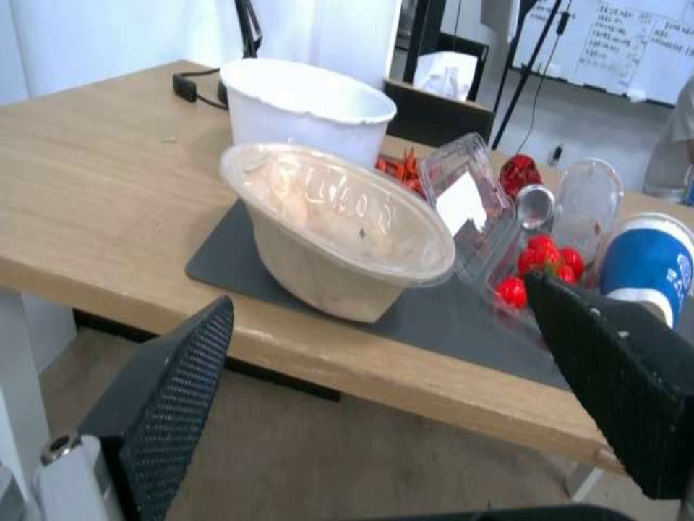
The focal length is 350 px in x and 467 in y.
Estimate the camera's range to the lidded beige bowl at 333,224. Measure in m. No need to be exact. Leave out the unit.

0.33

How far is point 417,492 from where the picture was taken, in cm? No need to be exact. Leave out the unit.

99

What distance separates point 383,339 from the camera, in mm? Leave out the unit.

276

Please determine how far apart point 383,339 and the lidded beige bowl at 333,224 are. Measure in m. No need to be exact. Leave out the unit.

0.10

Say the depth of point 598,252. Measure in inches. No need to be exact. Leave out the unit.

15

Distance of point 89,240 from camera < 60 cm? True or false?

True.

